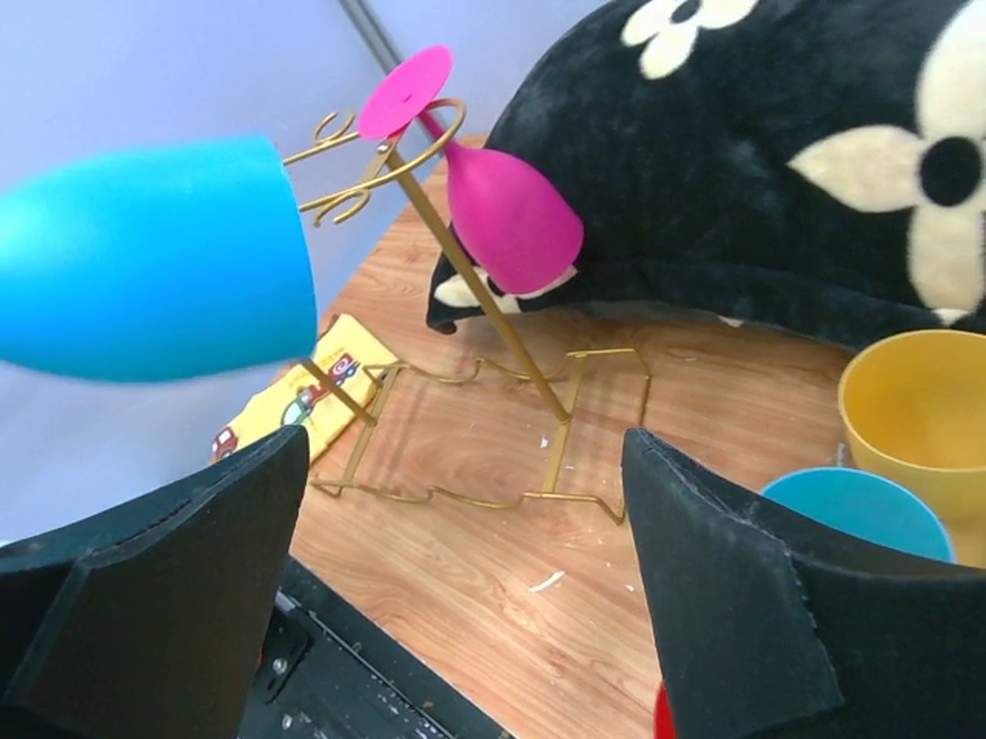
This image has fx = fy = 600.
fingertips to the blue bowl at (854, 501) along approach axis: 0.060 meters
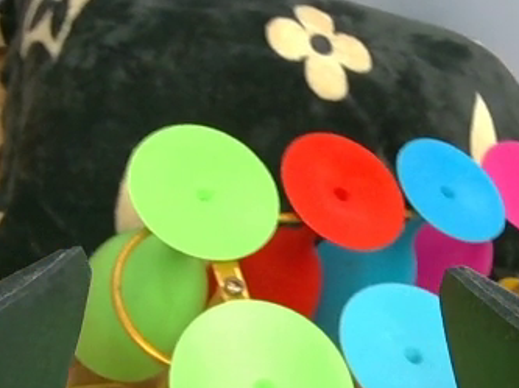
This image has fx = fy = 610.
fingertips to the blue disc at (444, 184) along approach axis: 0.165 meters
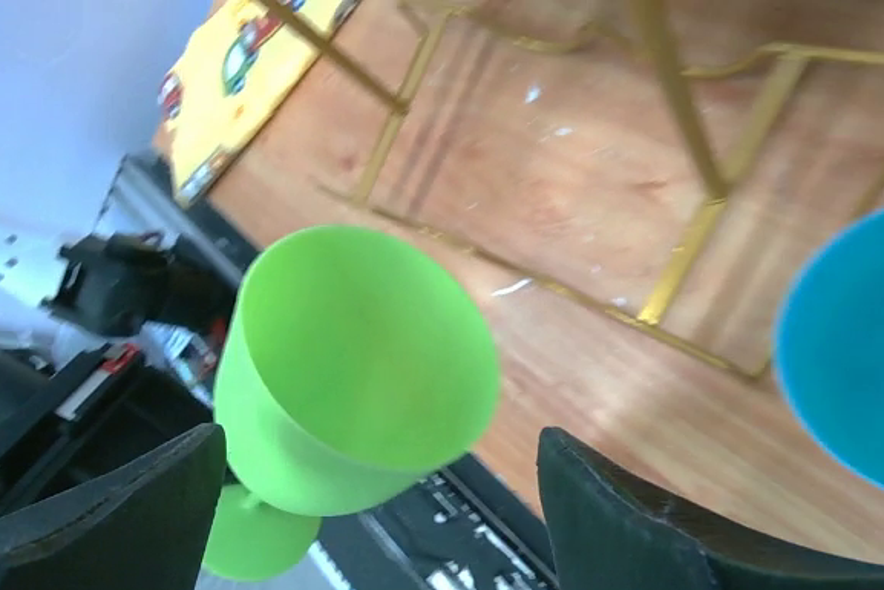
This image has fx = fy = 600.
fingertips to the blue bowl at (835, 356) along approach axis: 0.048 meters
